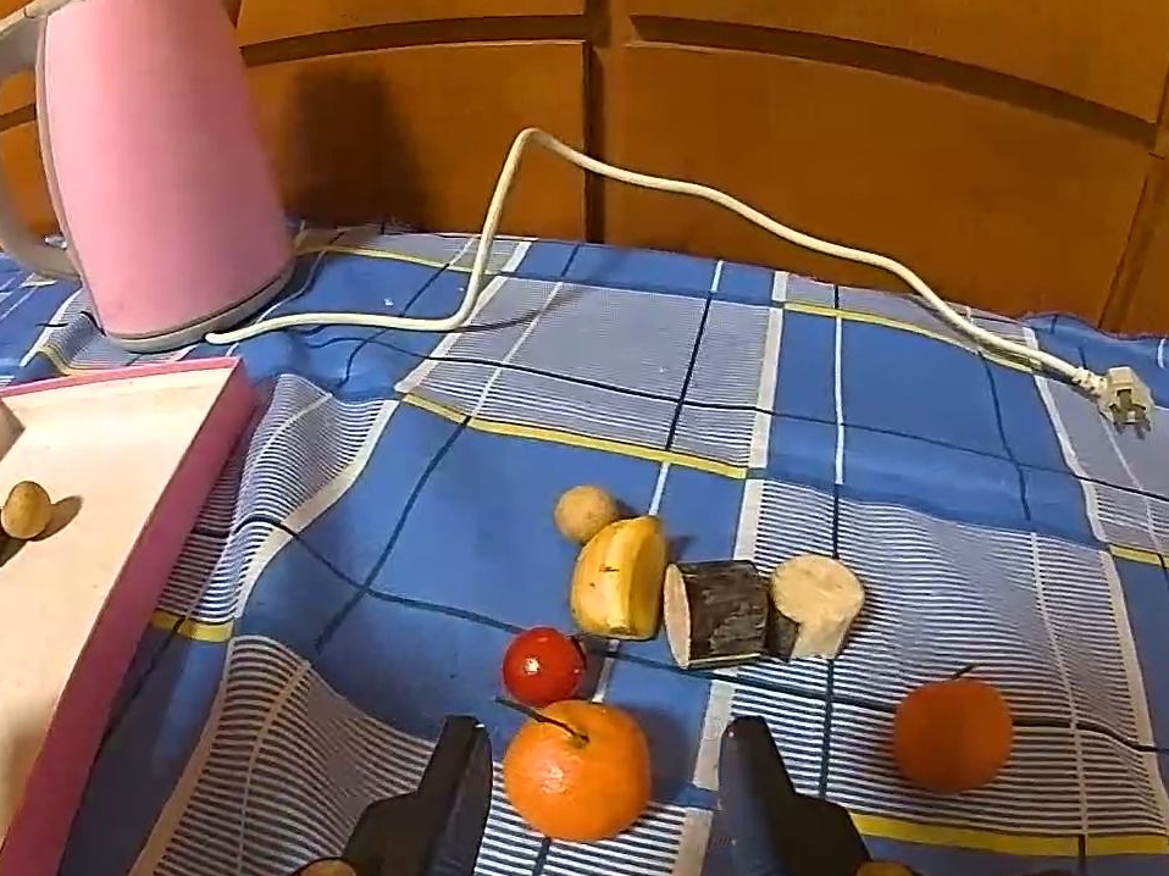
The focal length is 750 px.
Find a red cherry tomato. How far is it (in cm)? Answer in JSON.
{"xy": [542, 672], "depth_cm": 22.6}
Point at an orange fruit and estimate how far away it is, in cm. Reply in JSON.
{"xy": [575, 765], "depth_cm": 18.8}
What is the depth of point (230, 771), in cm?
20.3
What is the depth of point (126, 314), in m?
0.377
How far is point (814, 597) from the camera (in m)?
0.246
